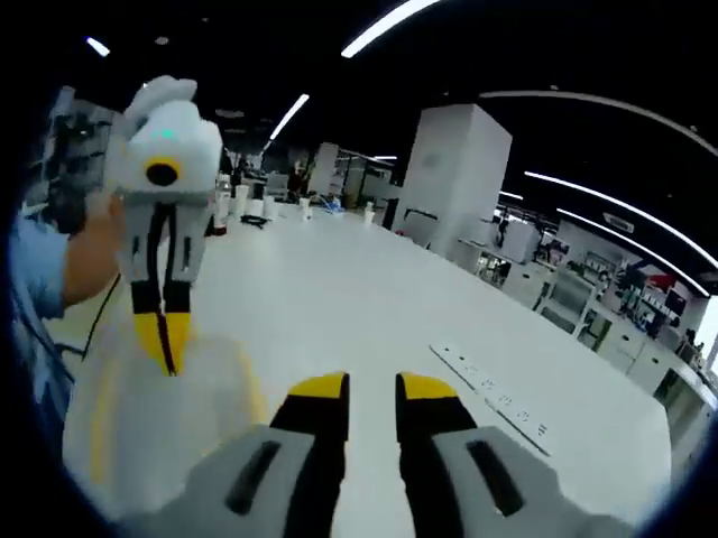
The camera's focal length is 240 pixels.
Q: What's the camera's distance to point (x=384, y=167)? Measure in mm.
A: 5344
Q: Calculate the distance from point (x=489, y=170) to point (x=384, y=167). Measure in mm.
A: 3092
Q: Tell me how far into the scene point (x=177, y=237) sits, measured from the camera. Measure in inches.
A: 4.8
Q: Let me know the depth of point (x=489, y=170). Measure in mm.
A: 2802
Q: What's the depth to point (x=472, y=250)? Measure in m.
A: 2.983
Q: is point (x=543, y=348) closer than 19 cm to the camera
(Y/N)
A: N
